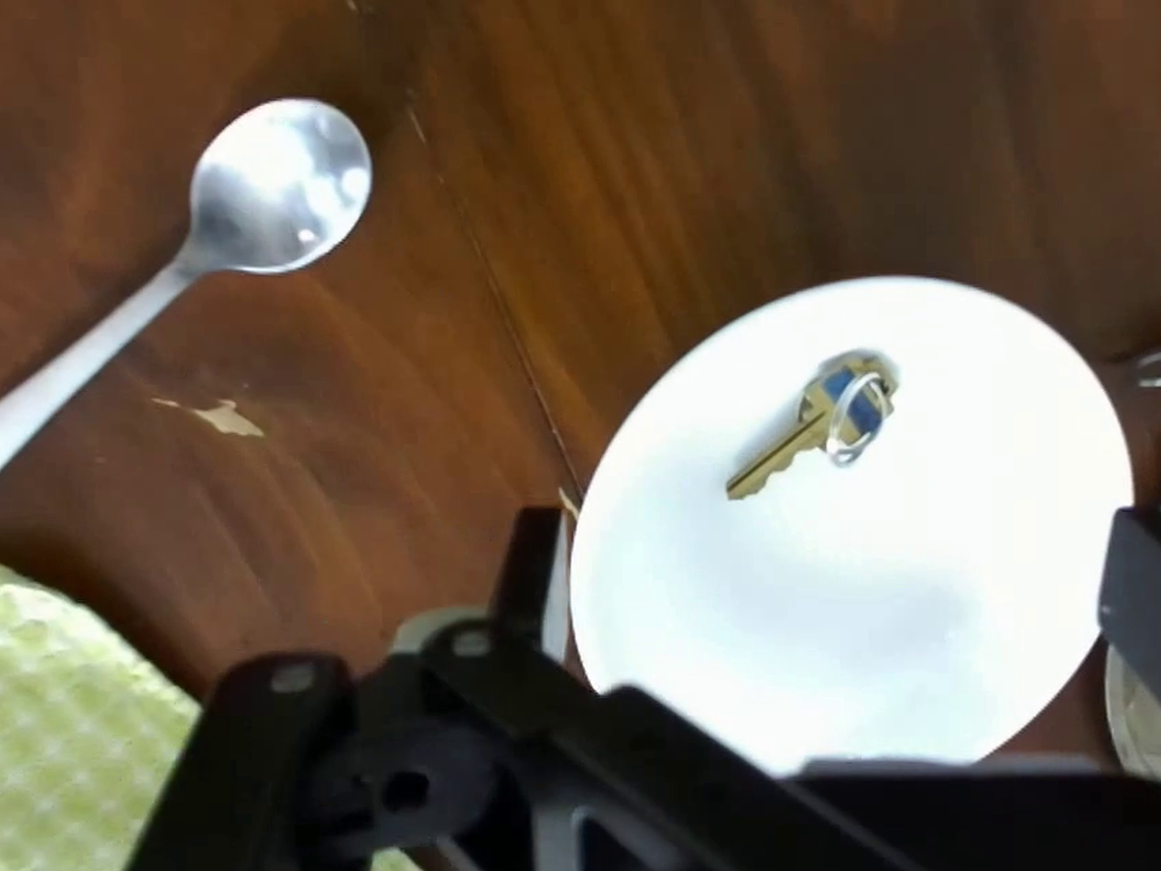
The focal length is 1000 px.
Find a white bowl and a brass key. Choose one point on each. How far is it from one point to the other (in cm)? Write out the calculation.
White bowl: at (845, 614), depth ~ 26.6 cm
Brass key: at (870, 406), depth ~ 24.5 cm
Gap in the image plane ~ 5.5 cm
Depth gap = 26.6 - 24.5 = 2.1 cm
Distance = sqrt(gap in the image plane**2 + depth gap**2) = sqrt(5.5**2 + 2.1**2) = 5.9 cm
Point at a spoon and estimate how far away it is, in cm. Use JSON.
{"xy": [283, 168], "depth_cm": 20.3}
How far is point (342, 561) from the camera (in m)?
0.245
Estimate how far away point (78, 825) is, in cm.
23.8
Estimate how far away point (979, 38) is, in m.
0.232
